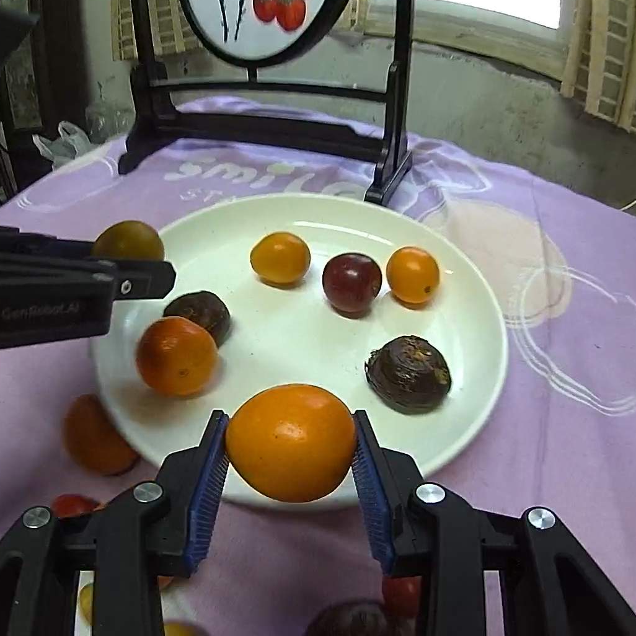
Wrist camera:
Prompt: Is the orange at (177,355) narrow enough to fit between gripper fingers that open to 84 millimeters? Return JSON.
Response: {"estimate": true}

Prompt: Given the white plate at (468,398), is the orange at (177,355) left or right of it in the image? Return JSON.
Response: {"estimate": "left"}

